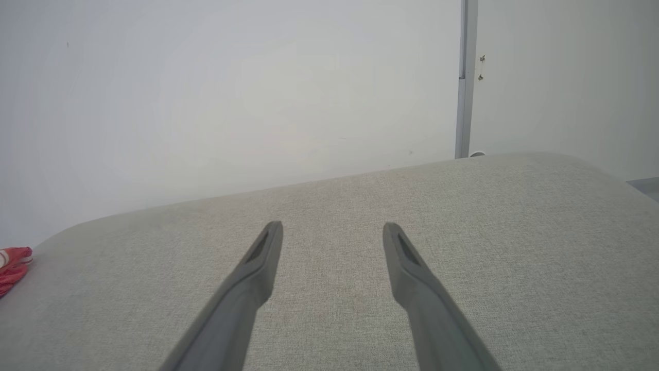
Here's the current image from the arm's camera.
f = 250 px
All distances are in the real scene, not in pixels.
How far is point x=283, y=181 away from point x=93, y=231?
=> about 39.7 centimetres
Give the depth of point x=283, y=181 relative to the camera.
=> about 64.1 centimetres
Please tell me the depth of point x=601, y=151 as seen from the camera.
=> about 62.9 centimetres
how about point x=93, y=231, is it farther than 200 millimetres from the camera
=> yes
